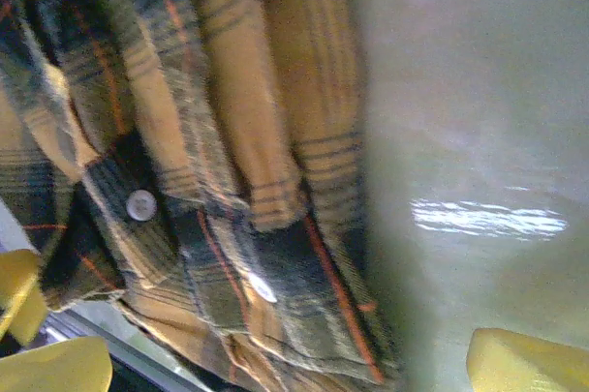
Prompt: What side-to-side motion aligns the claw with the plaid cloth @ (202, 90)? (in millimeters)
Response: Should be 22 mm left.

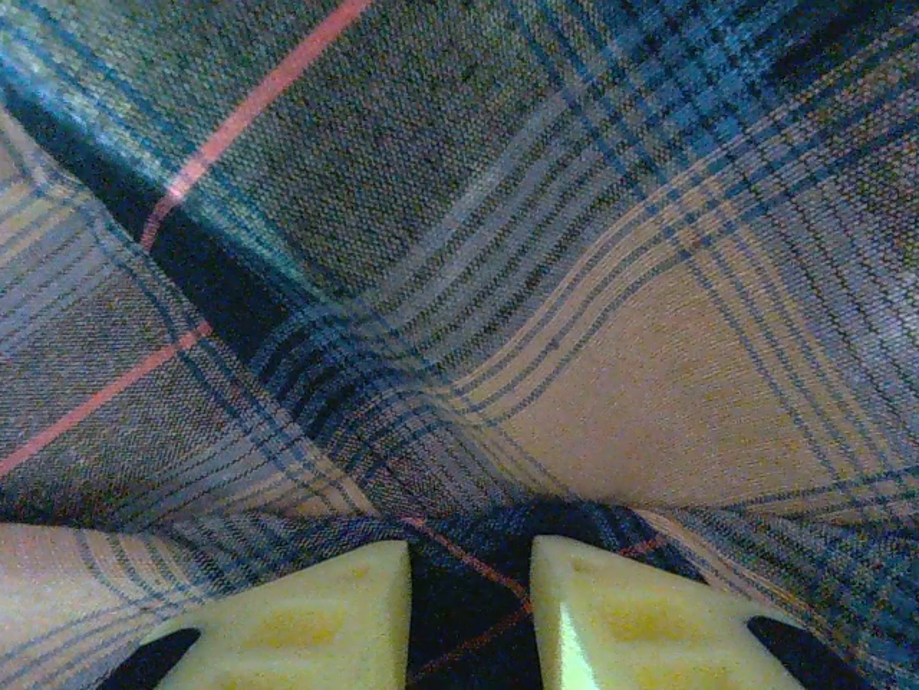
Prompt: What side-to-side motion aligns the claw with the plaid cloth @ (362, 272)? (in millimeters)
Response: Should be 17 mm left.

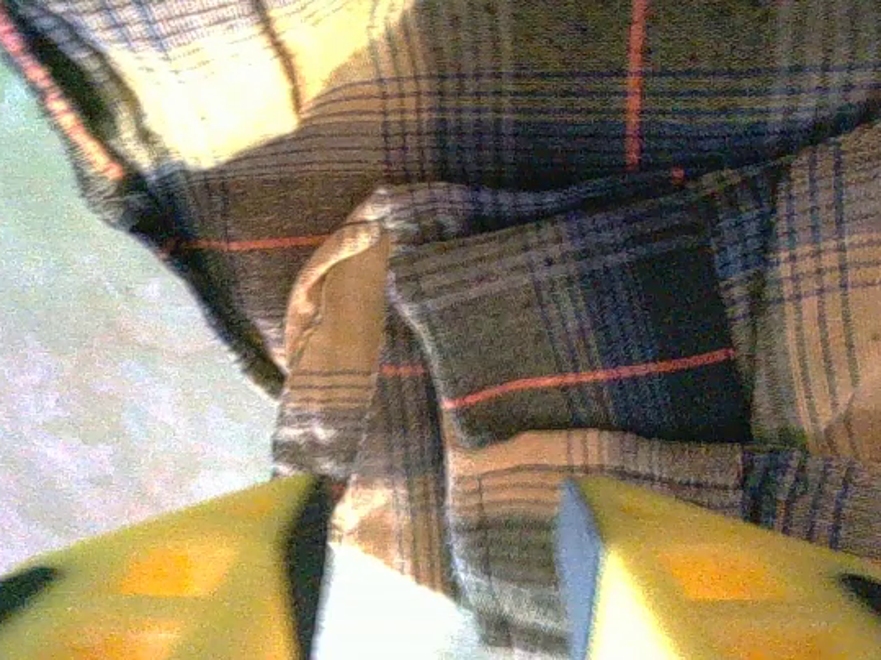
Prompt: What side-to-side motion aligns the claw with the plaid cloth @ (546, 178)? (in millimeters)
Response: Should be 19 mm right.

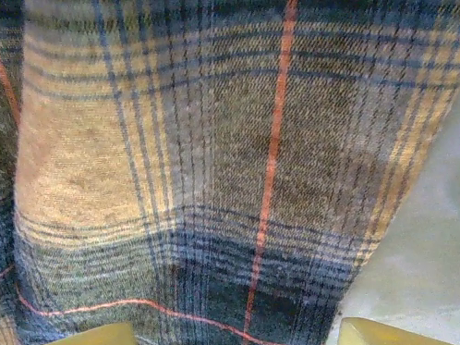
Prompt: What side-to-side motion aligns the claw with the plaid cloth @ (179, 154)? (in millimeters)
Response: Should be 14 mm left.

